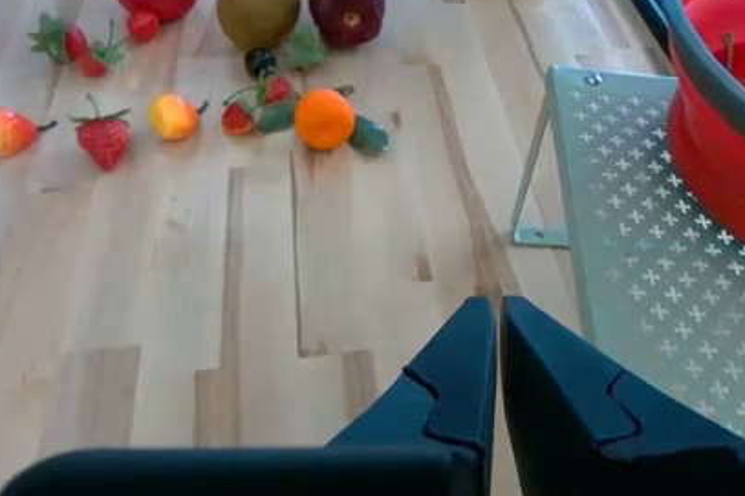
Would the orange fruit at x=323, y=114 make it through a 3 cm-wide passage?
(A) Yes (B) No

(B)

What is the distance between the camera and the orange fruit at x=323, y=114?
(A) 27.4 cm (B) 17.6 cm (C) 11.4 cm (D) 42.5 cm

(D)

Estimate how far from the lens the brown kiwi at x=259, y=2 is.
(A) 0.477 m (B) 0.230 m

(A)

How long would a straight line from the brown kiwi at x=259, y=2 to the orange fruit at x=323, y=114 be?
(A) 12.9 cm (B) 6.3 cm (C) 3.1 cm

(A)

